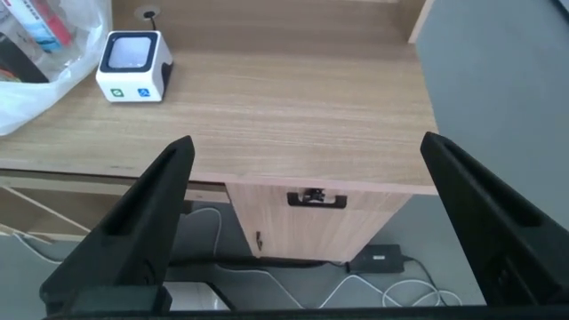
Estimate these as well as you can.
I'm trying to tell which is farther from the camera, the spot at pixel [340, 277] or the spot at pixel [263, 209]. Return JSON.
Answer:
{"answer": "spot at pixel [340, 277]"}
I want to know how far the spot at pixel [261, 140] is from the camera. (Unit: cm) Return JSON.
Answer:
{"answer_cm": 47.1}
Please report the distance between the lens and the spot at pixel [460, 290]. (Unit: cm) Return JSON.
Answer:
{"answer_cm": 104.7}
